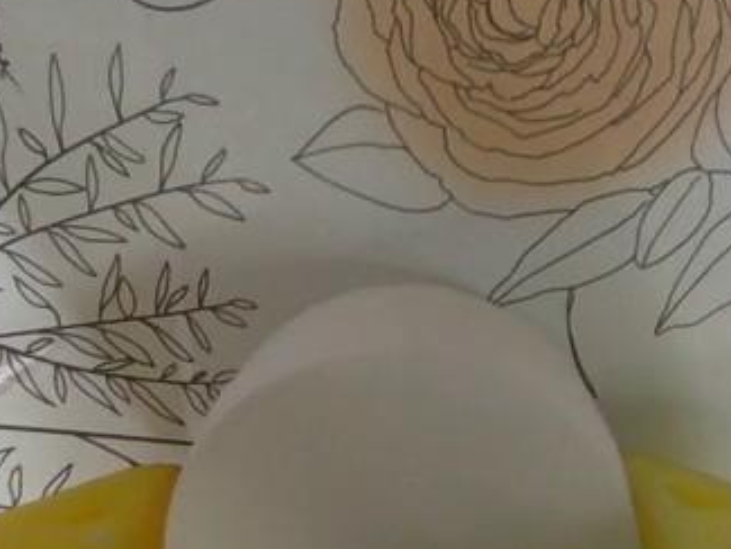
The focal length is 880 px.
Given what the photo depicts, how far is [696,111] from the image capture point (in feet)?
0.276

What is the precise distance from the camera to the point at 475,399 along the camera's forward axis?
0.070 metres

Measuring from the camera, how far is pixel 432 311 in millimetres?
81

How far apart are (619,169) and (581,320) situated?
1.6cm

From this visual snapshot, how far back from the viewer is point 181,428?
10.0 cm

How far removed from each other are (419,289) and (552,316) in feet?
0.047

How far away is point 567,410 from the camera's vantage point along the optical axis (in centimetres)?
7.1

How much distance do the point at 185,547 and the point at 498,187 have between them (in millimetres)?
44

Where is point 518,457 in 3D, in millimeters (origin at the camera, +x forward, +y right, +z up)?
(70, 12, -14)

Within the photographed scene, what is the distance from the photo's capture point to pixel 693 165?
8.6 cm

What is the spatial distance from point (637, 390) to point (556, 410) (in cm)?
2.6

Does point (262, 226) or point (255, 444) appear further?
point (262, 226)

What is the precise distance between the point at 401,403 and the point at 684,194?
0.038m

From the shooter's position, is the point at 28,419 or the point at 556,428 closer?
the point at 556,428

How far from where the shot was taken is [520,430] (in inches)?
2.75

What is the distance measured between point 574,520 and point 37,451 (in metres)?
0.063

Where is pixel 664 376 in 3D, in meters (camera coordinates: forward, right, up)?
(0.093, 0.031, -0.011)

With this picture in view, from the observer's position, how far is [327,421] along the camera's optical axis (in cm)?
7.1

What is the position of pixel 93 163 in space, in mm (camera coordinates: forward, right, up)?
(92, -29, 12)

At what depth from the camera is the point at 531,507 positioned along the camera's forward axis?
2.74 inches
